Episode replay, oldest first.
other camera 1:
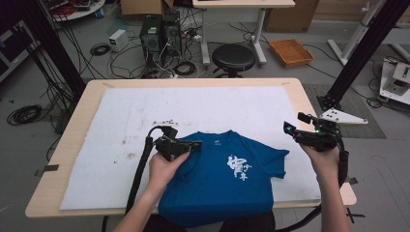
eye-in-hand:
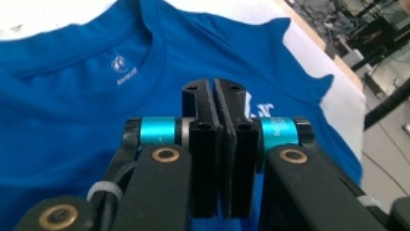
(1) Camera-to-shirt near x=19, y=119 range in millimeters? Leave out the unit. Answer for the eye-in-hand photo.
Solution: 142
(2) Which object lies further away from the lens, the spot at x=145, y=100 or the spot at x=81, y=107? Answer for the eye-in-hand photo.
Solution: spot at x=145, y=100
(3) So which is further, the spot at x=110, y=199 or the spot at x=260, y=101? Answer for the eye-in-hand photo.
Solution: spot at x=260, y=101
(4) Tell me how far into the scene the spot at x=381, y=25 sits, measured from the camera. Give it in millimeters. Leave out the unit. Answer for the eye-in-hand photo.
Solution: 2831
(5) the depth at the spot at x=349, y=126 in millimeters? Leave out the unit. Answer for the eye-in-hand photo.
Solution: 371
